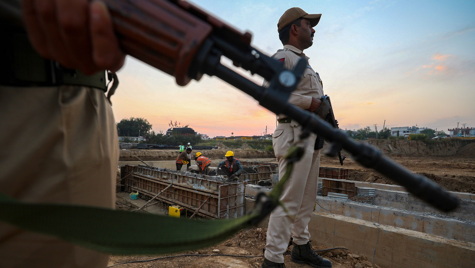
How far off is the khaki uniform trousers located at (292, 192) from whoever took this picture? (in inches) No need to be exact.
approximately 69 in
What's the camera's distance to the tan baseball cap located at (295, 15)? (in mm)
approximately 1985 mm
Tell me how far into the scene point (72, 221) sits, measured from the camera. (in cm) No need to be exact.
approximately 98 cm
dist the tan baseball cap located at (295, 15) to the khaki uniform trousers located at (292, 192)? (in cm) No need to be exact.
approximately 124 cm
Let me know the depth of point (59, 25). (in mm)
approximately 933 mm
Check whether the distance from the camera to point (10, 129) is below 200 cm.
yes
